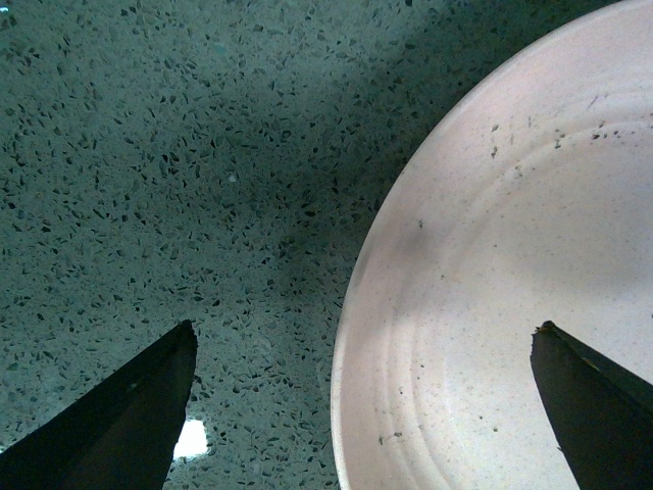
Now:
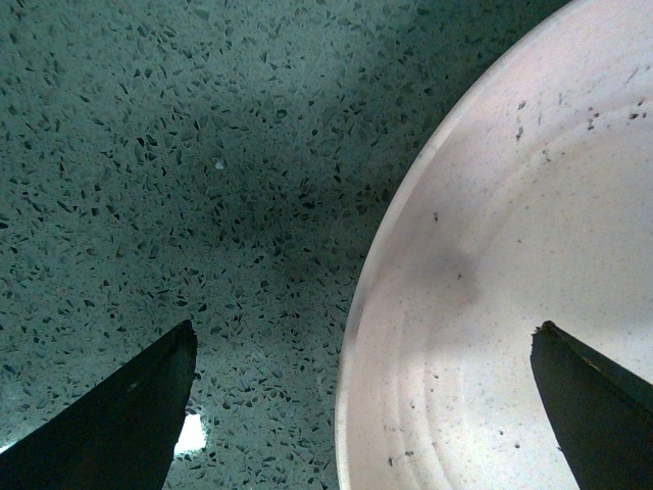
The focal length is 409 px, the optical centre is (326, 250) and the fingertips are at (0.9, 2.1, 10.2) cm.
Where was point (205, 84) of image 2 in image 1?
[221, 108]
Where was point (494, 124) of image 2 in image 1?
[471, 143]
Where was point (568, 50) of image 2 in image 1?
[533, 82]
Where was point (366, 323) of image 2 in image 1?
[358, 317]
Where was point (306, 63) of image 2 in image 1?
[308, 91]
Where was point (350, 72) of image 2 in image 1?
[346, 98]
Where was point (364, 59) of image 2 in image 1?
[359, 87]
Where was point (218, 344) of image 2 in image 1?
[230, 335]
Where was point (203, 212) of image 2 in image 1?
[218, 219]
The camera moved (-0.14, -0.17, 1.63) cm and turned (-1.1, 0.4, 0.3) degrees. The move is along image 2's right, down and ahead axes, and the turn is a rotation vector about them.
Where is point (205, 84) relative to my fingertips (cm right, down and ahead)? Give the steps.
Match in image 1: (221, 108)
Lens distortion: small
Without the rotation = (221, 108) rotated by (1.1, -0.4, -0.3) degrees = (216, 99)
Disparity in y = 99 - 84 = 15 px
Pixels from centre = 99 - 250 = -151 px
Depth = (focal length * move down - pixels from centre * move ahead) / disparity = (409 * (-0.17) - (-151) * 1.63) / 15 = (-69.53 - (-246.13)) / 15 = 176.6 / 15 = 11.8 cm
Right of the camera = (x - centre x) * depth / focal length = (205 - 326) * 11.8 / 409 = -3.5 cm
Down from the camera = (y - centre y) * depth / focal length = (84 - 250) * 11.8 / 409 = -4.8 cm
Offset = (right, down, depth) - fingertips = (-3.5, -4.8, 11.8) - (0.9, 2.1, 10.2) = (-4.4, -6.9, 1.6) cm
Between the fingers? no
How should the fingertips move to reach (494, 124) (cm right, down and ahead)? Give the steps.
Match in image 1: (471, 143)
Lens distortion: small
Without the rotation = (471, 143) rotated by (1.1, -0.4, -0.3) degrees = (468, 134)
Disparity in x = 468 - 494 = -26 px
Pixels from centre = 468 - 326 = 142 px
Depth = (focal length * move right - pixels from centre * move ahead) / disparity = (409 * (-0.14) - 142 * 1.63) / (-26) = (-57.26 - 231.46) / (-26) = -288.72 / (-26) = 11.1 cm
Right of the camera = (x - centre x) * depth / focal length = (494 - 326) * 11.1 / 409 = 4.6 cm
Down from the camera = (y - centre y) * depth / focal length = (124 - 250) * 11.1 / 409 = -3.4 cm
Offset = (right, down, depth) - fingertips = (4.6, -3.4, 11.1) - (0.9, 2.1, 10.2) = (3.7, -5.5, 0.9) cm
Between the fingers? no
